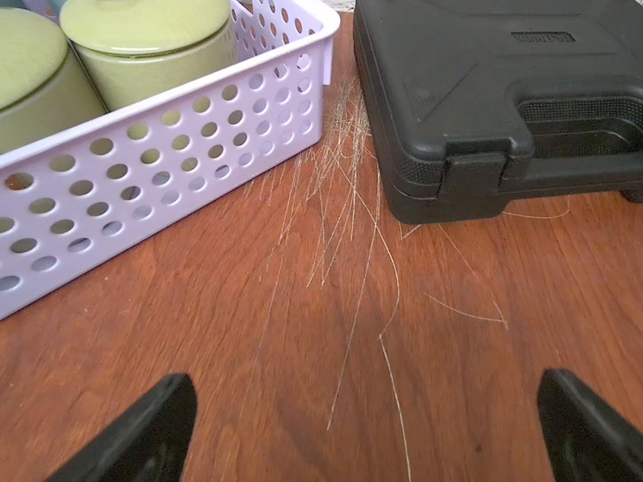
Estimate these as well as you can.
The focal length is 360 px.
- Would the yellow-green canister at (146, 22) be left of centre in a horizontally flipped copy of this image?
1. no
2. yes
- 1
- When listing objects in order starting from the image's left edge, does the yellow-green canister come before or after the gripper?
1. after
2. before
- 2
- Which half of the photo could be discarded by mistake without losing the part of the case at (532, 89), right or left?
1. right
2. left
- 2
